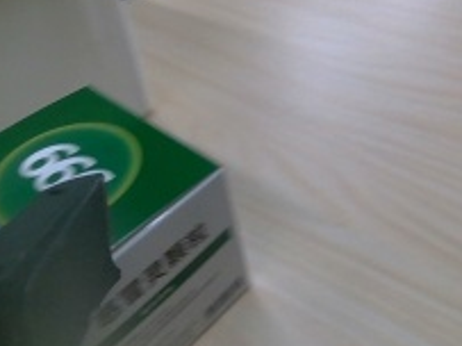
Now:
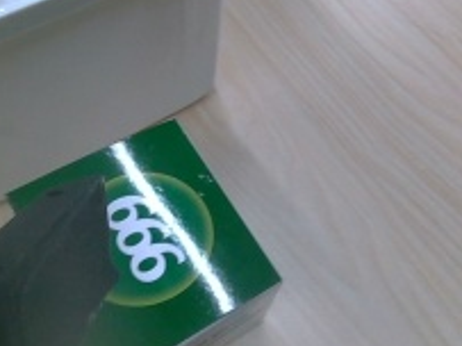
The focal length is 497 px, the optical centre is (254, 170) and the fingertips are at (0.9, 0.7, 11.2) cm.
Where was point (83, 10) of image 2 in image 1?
out of view
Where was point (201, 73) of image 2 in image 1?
[126, 82]
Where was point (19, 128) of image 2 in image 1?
out of view
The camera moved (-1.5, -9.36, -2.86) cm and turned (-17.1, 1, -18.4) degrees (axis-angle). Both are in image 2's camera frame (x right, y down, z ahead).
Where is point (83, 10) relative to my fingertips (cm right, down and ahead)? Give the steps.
In image 1: out of view, so can't triangulate
Depth ≈ 18.8 cm
Right of the camera = (x - centre x) * depth / focal length = (83 - 254) * 18.8 / 497 = -6.5 cm
Down from the camera = (y - centre y) * depth / focal length = (10 - 170) * 18.8 / 497 = -6.1 cm
Offset = (right, down, depth) - fingertips = (-6.5, -6.1, 18.8) - (0.9, 0.7, 11.2) = (-7.4, -6.8, 7.6) cm
Would closing now pinch that exact spot? no
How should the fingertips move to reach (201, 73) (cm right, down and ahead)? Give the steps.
In image 1: (126, 82)
Lens distortion: small
Without the rotation = (126, 82) rotated by (17.1, -1, 18.4) degrees = (165, -127)
Parallax in y = -127 - 73 = -200 px
Pixels from centre = -127 - 170 = -297 px
Depth = (focal length * move down - pixels from centre * move ahead) / parallax = (497 * (-9.36) - (-297) * (-2.86)) / (-200) = (-4651.92 - 849.42) / (-200) = -5501.34 / (-200) = 27.5 cm
Right of the camera = (x - centre x) * depth / focal length = (201 - 254) * 27.5 / 497 = -2.9 cm
Down from the camera = (y - centre y) * depth / focal length = (73 - 170) * 27.5 / 497 = -5.4 cm
Offset = (right, down, depth) - fingertips = (-2.9, -5.4, 27.5) - (0.9, 0.7, 11.2) = (-3.8, -6.1, 16.3) cm
Would closing now pinch that exact spot? no
